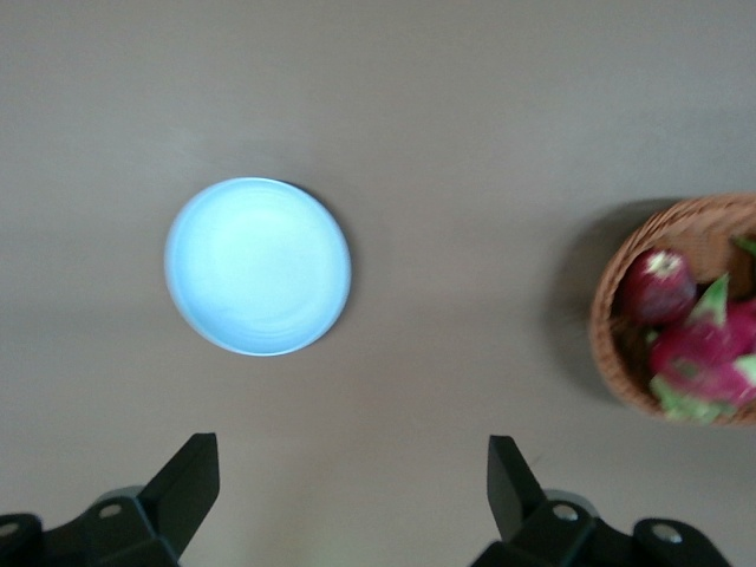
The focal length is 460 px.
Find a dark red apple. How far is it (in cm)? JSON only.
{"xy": [657, 289], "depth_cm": 43.8}
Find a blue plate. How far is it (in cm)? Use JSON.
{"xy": [258, 268], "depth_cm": 52.0}
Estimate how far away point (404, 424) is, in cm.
56.9
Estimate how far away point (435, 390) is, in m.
0.559
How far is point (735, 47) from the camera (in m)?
0.470
